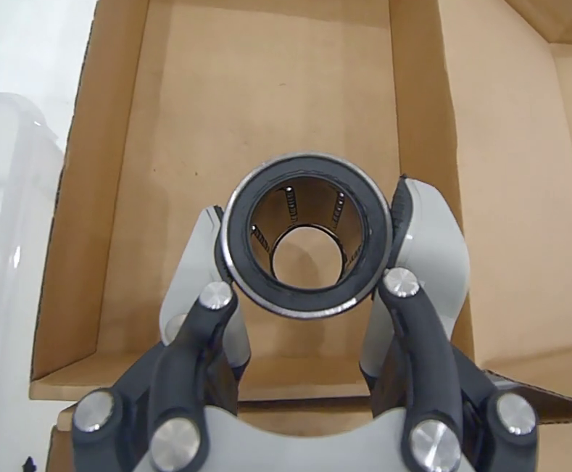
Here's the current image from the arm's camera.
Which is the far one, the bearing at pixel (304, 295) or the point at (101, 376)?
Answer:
the point at (101, 376)
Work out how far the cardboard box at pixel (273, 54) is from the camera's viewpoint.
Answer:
approx. 26.7 cm
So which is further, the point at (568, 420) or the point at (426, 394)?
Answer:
the point at (568, 420)
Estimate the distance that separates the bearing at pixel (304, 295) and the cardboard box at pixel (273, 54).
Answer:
approx. 23.1 cm
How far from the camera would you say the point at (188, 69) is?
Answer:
approx. 26.0 cm
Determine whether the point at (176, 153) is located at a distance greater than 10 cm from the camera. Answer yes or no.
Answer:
yes
